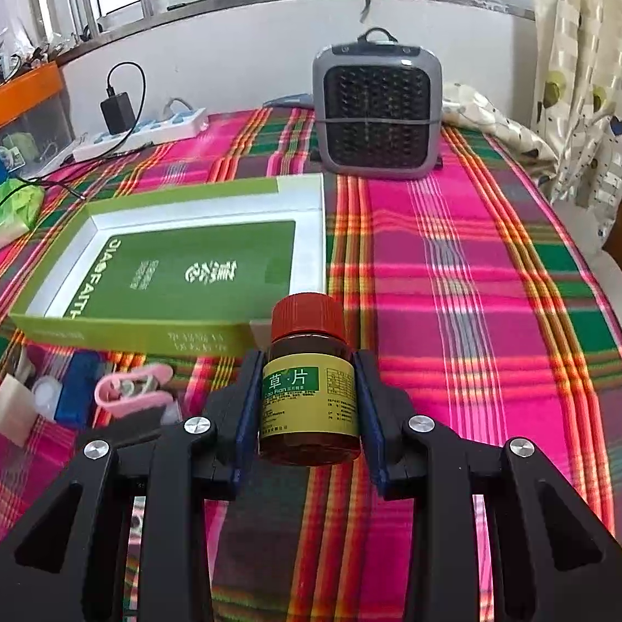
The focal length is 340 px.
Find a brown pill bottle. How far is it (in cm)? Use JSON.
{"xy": [308, 386], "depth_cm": 9.2}
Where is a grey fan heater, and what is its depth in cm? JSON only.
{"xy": [376, 92], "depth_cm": 25.3}
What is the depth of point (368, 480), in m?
0.14
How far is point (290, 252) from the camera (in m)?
0.25
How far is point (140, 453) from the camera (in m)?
0.07
